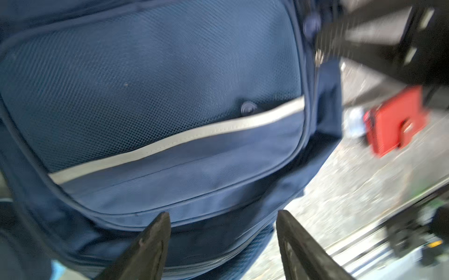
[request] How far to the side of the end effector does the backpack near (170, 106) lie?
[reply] 44 millimeters left
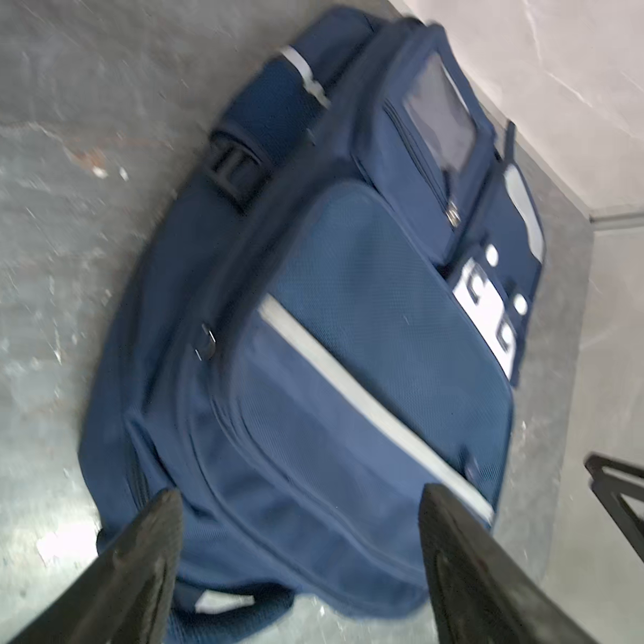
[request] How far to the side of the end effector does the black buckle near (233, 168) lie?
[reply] 42 millimeters left
